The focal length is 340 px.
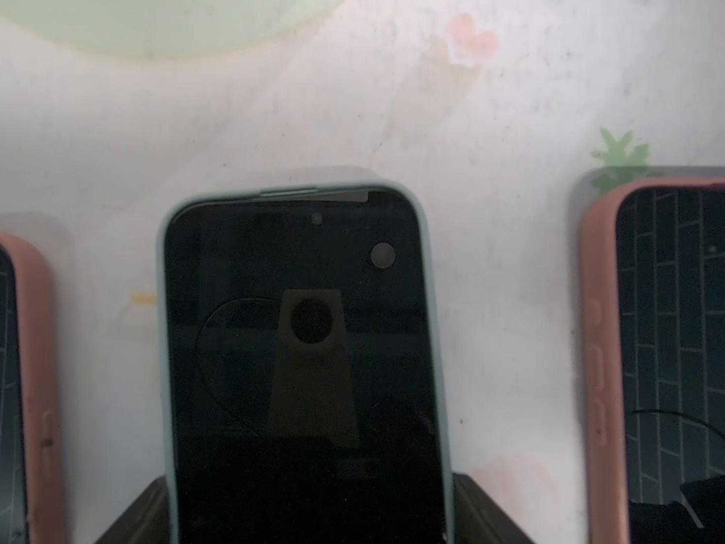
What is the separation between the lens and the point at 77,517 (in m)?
0.081

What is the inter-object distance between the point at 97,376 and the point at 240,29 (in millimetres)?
106

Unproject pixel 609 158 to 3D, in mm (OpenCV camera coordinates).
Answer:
(73, -32, 119)

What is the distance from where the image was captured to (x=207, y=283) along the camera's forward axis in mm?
88

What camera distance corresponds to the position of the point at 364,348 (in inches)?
3.68

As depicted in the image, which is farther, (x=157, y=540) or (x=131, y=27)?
(x=131, y=27)

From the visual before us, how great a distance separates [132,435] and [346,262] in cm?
7.5

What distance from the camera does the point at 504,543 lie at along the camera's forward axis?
0.070 meters

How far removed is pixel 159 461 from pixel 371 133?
0.354 feet

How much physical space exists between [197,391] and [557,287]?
4.19 inches

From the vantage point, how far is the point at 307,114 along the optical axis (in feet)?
0.344

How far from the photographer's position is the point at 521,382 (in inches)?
4.18

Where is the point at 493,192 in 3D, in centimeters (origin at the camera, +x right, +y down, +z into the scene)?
(3.8, -2.2, 11.2)

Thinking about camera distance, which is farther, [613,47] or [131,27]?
[613,47]

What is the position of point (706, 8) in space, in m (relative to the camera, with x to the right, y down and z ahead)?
(0.105, -0.077, 0.130)

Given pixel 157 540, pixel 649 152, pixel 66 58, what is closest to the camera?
pixel 157 540

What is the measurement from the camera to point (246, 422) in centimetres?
8.5

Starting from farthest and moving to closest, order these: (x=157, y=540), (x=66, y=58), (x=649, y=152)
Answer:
(x=649, y=152)
(x=66, y=58)
(x=157, y=540)

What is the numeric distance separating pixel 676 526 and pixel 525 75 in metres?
0.124

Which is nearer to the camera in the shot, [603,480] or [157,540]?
[157,540]

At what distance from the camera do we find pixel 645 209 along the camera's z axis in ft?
0.359

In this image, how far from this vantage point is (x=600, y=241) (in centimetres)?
10.8

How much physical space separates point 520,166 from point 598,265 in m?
0.034
